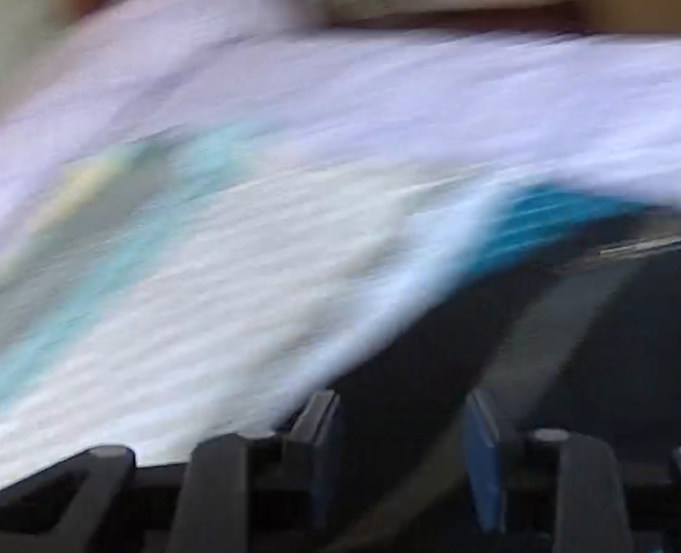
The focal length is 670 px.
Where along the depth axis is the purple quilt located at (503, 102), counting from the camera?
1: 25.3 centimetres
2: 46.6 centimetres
2
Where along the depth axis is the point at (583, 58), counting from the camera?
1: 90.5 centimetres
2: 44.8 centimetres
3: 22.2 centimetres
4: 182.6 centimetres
2
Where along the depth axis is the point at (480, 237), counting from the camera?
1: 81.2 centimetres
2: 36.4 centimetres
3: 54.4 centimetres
2
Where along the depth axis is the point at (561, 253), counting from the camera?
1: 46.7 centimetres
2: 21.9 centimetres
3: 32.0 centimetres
3
